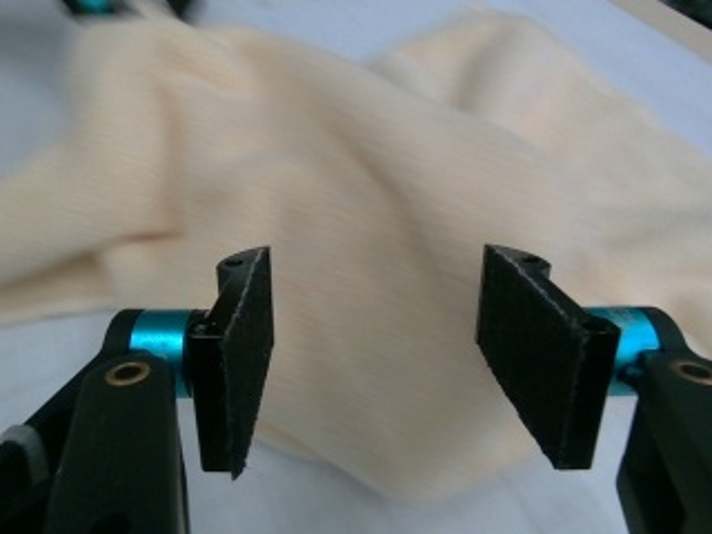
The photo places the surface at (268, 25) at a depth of 36.8 cm.
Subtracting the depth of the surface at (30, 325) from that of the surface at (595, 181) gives 7.7 cm.
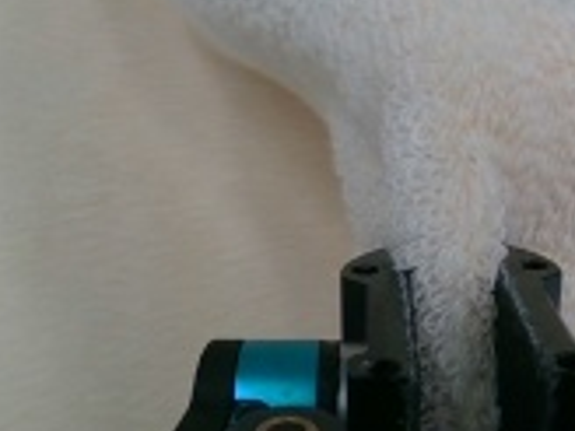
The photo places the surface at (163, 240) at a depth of 17.6 cm.
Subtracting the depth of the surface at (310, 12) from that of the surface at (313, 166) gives 4.2 cm.
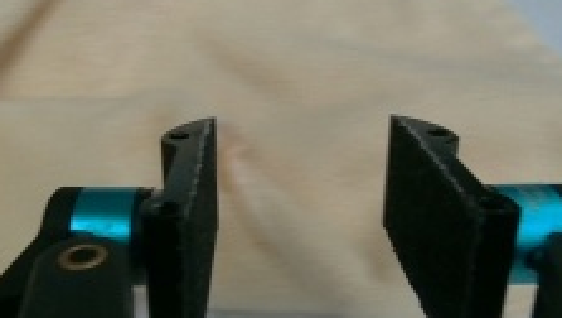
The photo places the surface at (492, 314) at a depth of 7.6 cm.
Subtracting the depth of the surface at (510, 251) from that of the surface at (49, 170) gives 12.0 cm.
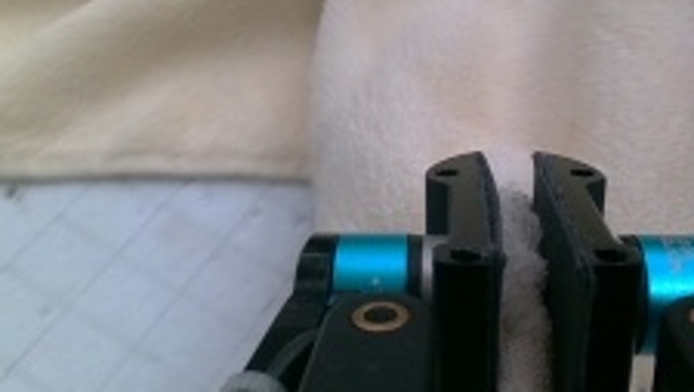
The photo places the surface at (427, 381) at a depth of 6.2 cm.
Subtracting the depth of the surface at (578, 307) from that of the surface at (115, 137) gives 15.3 cm.
